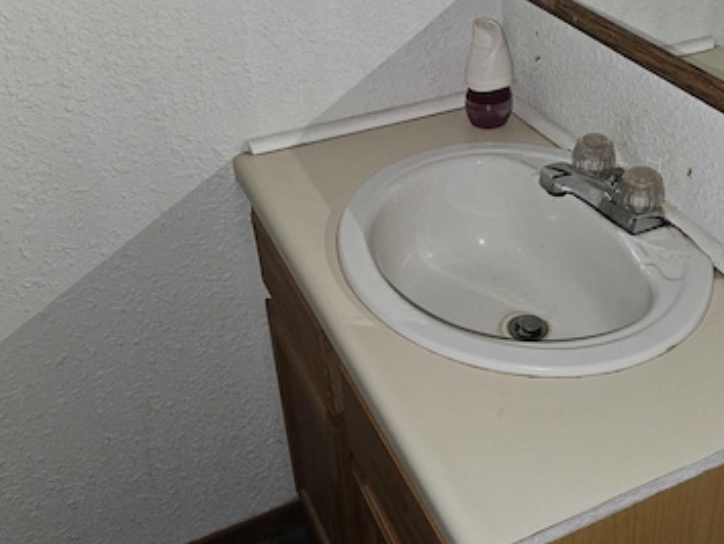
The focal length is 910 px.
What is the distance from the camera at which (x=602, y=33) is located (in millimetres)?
1141

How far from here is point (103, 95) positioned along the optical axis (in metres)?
1.26

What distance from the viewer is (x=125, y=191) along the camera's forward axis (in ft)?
4.41

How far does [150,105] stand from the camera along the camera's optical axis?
1289 millimetres

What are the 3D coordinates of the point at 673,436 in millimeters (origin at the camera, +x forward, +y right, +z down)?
(837, 292, 155)

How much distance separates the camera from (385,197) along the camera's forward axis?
1231 millimetres

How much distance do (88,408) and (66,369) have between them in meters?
0.09

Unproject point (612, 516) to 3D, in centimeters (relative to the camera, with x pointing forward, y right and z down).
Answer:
(82, 23, 22)

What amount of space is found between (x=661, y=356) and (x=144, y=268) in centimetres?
82

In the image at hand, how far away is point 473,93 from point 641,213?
1.28ft

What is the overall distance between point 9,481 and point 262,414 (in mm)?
408

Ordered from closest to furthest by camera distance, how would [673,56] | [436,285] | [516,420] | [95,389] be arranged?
[516,420], [673,56], [436,285], [95,389]

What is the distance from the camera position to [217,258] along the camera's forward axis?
4.78 ft

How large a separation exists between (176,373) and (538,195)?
679 millimetres

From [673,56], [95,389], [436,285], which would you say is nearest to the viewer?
[673,56]

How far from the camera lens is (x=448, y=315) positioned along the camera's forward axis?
1.20 m

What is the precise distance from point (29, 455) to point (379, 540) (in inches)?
25.5

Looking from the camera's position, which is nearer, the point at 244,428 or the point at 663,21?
the point at 663,21

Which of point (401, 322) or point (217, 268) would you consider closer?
point (401, 322)

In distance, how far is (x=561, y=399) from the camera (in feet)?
2.91

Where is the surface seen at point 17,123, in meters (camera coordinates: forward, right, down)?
(1.24, -0.45, -0.20)

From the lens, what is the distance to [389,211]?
124 centimetres

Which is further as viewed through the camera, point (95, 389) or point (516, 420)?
point (95, 389)
